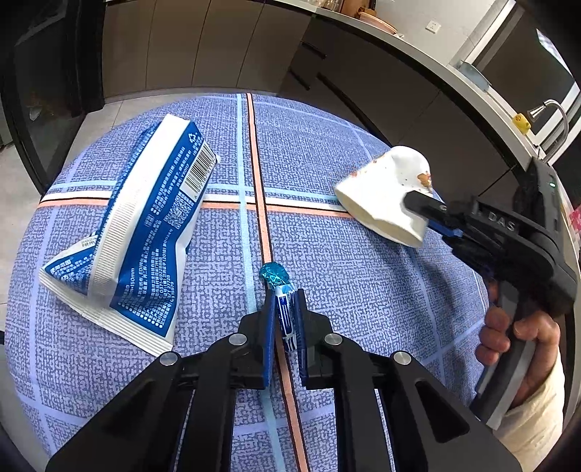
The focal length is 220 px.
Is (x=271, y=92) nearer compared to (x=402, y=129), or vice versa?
(x=402, y=129)

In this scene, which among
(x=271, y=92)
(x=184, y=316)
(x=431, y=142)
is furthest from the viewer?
(x=271, y=92)

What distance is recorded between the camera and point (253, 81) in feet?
4.05

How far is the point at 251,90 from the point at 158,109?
1.47 m

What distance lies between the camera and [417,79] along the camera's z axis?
0.53 m

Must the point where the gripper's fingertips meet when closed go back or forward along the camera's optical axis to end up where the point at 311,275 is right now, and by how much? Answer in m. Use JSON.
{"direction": "forward", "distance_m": 0.026}

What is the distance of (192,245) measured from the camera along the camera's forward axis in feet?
0.45

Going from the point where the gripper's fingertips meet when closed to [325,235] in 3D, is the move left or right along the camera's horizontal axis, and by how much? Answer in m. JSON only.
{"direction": "right", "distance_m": 0.033}

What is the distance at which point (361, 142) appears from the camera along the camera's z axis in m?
0.28

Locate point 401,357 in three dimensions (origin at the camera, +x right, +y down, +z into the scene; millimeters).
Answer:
(39, 38, 60)

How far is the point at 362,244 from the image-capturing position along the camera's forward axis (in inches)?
7.42

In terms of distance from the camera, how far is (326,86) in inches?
37.55

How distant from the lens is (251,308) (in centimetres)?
13.0

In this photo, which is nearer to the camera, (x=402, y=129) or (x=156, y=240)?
(x=156, y=240)

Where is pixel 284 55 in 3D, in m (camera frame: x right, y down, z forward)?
(-0.005, -1.258, 1.093)

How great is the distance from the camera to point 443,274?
216 mm

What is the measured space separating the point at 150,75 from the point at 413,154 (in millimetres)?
1530

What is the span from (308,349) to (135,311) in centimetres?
9.1

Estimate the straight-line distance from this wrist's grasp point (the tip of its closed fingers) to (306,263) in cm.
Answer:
3.9

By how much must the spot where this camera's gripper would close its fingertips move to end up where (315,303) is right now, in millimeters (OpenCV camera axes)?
(21, 5, 16)

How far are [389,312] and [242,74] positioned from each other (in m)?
1.60

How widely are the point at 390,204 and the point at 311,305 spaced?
0.378ft

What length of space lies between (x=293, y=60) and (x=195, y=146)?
156.7cm

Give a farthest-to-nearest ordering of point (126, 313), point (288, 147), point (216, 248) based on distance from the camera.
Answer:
1. point (288, 147)
2. point (216, 248)
3. point (126, 313)

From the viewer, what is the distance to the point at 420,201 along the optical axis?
17.3 cm

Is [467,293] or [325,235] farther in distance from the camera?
[467,293]

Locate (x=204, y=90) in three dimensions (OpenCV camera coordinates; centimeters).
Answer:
(-53.9, -103.6, 116.6)
